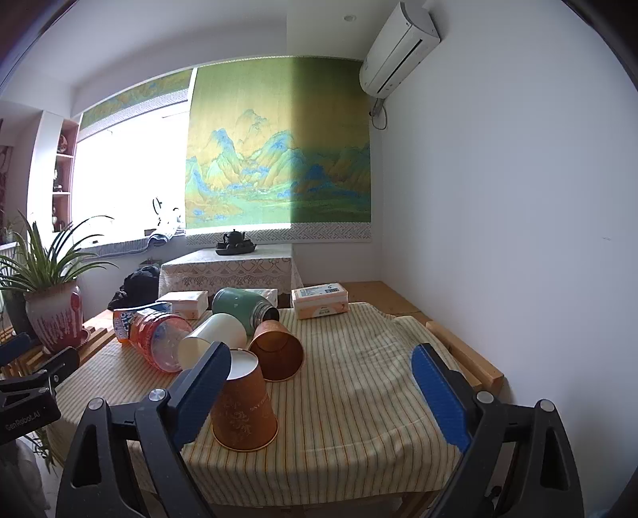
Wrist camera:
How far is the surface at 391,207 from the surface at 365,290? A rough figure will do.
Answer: 2 feet
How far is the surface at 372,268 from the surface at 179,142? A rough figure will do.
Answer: 8 feet
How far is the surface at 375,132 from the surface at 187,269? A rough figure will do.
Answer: 5 feet
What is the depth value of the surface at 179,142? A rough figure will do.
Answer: 7 feet
